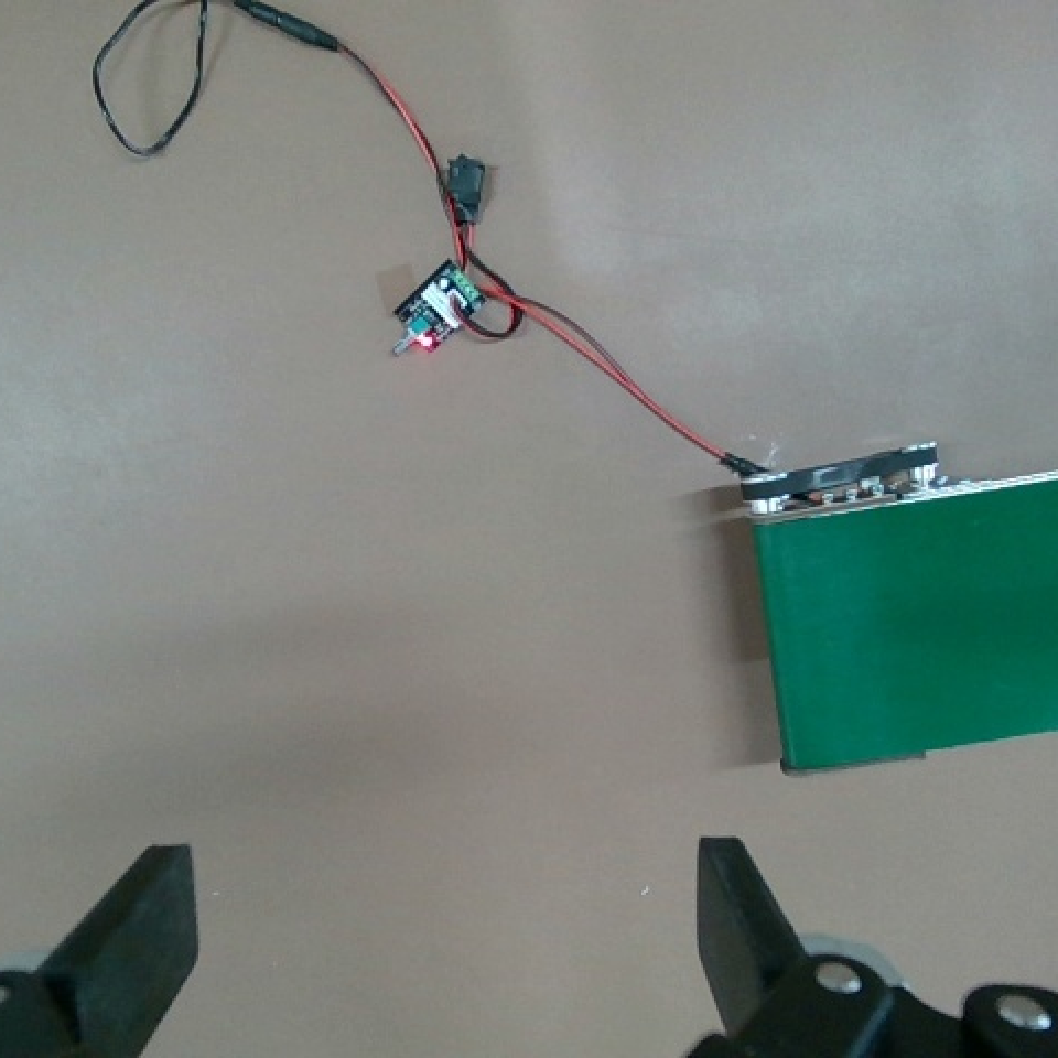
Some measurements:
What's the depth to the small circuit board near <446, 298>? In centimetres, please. 53.6 centimetres
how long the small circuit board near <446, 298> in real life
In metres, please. 0.065 metres
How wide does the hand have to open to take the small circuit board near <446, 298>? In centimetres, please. 3.4 centimetres
